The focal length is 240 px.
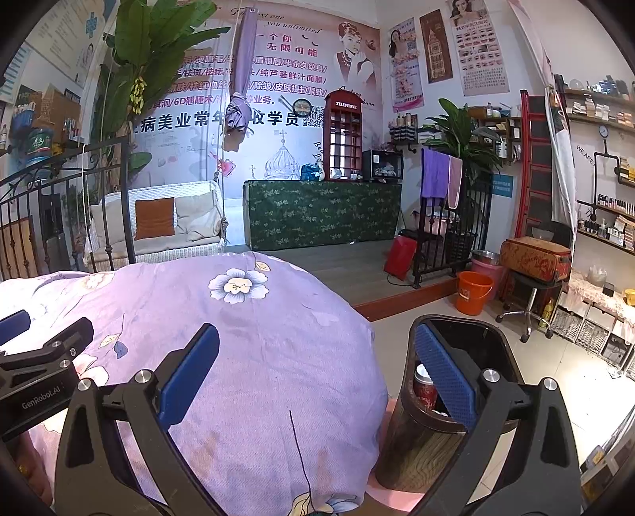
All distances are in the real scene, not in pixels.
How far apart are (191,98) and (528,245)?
3.491 meters

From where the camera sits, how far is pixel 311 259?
2.302 meters

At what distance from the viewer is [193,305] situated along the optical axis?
44.9cm

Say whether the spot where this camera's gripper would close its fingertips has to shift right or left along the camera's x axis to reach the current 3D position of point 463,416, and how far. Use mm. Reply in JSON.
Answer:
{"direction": "right", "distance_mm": 47}

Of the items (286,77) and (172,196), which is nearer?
(172,196)

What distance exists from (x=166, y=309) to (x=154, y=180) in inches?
103.51

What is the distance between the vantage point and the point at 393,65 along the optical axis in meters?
2.660

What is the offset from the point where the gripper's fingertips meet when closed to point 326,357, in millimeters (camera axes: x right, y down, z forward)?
(8, 95, 177)

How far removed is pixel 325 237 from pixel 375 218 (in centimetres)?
70.9

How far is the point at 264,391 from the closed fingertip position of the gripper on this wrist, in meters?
0.172

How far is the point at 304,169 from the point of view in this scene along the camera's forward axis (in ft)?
9.420

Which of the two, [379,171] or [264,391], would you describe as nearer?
[264,391]

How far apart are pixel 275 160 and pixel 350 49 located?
7.037ft

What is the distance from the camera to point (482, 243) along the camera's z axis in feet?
6.775

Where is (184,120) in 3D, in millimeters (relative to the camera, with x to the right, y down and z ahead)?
(-1560, -1578, 2187)

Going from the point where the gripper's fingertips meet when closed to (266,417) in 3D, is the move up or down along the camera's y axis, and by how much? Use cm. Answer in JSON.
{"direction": "down", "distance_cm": 12.6}

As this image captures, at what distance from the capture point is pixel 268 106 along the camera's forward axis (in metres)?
2.522

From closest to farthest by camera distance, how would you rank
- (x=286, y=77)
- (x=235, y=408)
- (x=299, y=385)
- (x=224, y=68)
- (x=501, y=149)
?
(x=235, y=408)
(x=299, y=385)
(x=501, y=149)
(x=224, y=68)
(x=286, y=77)

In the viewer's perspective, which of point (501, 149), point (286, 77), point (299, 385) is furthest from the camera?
point (286, 77)

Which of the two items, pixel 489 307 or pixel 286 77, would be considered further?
pixel 286 77

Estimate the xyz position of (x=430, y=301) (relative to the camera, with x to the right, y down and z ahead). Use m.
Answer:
(0.869, 0.341, 1.763)

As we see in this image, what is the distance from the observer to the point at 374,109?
3.045 m

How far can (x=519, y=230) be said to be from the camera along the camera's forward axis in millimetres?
1520

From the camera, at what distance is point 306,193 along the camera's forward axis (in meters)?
2.576

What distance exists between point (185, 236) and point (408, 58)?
351.1 centimetres

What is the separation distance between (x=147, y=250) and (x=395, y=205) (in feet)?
9.213

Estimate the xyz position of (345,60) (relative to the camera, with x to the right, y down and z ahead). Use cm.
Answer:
(37.3, -283.8, 266.0)
